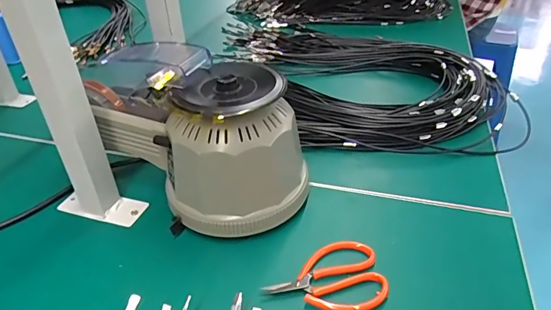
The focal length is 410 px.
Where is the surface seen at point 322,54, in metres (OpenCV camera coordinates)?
(0.095, -0.203, 0.811)

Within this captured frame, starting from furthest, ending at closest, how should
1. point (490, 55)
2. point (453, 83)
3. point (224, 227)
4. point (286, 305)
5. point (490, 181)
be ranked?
point (490, 55)
point (453, 83)
point (490, 181)
point (224, 227)
point (286, 305)

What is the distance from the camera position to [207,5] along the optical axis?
4.829ft

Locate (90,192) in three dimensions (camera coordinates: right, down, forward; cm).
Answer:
(-19.9, 4.0, 45.4)

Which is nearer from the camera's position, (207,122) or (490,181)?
(207,122)

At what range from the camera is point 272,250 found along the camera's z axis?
0.438 metres

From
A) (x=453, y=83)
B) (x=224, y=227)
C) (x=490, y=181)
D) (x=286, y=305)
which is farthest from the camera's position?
(x=453, y=83)

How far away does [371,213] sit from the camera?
46.2 centimetres

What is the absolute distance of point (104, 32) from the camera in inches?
38.29

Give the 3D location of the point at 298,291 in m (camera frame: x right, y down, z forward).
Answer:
(0.022, 0.126, 0.380)

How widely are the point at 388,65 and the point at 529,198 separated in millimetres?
1322

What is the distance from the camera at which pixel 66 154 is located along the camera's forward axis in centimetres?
43.0

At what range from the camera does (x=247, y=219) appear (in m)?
0.422

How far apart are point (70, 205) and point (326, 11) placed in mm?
785

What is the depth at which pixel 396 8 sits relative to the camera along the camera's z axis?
3.304 feet

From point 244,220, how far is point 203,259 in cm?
5.5

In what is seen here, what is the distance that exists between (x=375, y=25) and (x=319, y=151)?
1.810 ft

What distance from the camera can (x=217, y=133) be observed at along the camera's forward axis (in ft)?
1.285

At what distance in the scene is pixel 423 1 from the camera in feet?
3.442

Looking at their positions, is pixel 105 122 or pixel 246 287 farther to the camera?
pixel 105 122

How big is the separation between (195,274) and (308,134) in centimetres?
25.1

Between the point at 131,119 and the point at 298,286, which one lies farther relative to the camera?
the point at 131,119

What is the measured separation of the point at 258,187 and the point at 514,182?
1693 millimetres
